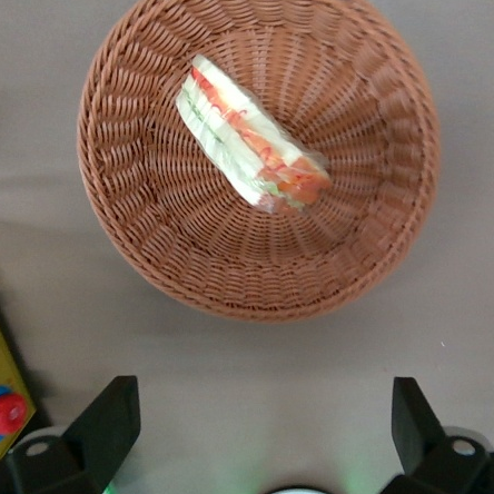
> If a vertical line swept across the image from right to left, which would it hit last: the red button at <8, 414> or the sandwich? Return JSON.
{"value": "the red button"}
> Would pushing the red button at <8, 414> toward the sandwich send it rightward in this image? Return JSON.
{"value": "yes"}
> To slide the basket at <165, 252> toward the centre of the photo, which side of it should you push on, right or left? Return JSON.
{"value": "left"}
